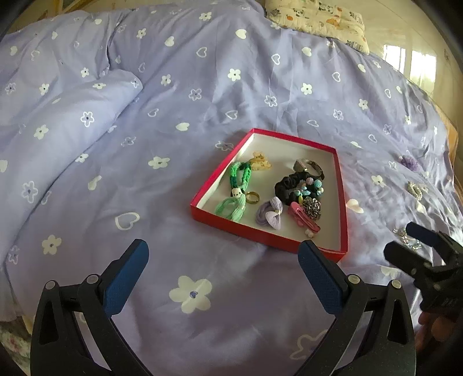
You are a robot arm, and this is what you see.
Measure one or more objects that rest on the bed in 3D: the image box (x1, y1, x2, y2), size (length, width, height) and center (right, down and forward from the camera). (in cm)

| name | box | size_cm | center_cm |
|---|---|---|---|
| red box lid | [190, 128, 348, 262] | [20.6, 10.0, 2.6] | [5.7, 3.3, 23.6] |

